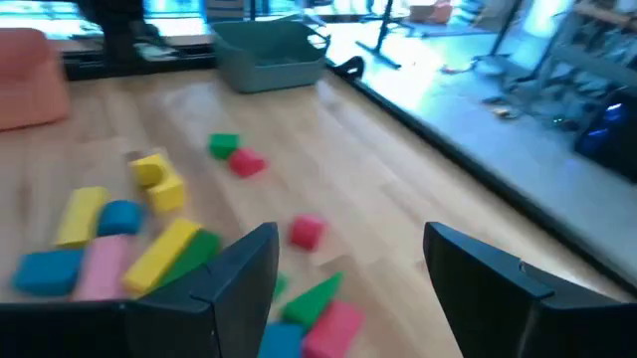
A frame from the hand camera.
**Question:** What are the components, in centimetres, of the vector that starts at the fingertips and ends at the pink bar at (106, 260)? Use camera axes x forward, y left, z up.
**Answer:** [16.2, 19.5, -5.0]

